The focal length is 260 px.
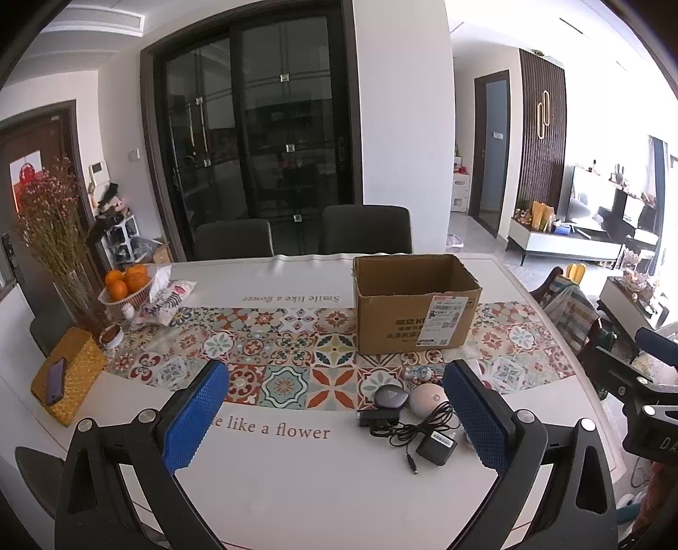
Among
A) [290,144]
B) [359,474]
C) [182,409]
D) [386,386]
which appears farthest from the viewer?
[290,144]

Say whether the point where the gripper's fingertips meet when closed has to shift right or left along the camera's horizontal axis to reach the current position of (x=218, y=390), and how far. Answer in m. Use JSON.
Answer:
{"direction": "left", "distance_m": 0.051}

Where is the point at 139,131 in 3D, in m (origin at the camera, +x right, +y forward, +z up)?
(-1.504, 1.281, 1.195)

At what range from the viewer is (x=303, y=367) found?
50.8cm

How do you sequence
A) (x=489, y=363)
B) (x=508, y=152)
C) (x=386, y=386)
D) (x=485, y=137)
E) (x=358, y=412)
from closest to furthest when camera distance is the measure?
(x=358, y=412) → (x=386, y=386) → (x=489, y=363) → (x=508, y=152) → (x=485, y=137)

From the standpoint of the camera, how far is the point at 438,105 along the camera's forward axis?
4.010ft

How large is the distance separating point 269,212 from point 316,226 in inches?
14.25

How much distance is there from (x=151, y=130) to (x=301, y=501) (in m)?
2.255

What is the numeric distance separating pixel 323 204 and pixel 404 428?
161.0cm

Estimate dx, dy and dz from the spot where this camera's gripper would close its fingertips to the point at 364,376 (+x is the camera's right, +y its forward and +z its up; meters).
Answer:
(0.054, 0.350, -0.136)

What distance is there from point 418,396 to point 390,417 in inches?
2.47

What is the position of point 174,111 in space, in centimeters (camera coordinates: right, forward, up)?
(-122.9, 135.2, 134.7)

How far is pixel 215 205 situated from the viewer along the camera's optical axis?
71.42 inches

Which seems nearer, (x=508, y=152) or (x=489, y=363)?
(x=489, y=363)

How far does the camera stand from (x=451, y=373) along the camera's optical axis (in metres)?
0.102

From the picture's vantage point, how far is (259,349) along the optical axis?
0.552 m

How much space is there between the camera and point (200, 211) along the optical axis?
6.084ft

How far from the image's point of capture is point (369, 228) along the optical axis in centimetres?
103.5

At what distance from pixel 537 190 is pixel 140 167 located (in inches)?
149.47

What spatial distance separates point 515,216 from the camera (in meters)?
2.228

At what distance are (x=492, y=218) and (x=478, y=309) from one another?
3345 millimetres

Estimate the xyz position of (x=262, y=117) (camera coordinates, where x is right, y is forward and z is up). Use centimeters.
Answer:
(-48.9, 141.1, 112.7)

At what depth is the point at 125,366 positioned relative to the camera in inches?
19.34

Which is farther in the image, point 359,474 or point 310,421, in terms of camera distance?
point 310,421

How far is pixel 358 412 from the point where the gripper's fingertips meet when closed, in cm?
31.0

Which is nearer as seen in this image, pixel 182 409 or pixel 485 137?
pixel 182 409

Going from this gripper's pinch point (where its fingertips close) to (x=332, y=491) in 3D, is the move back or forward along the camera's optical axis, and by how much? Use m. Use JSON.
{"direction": "forward", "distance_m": 0.166}
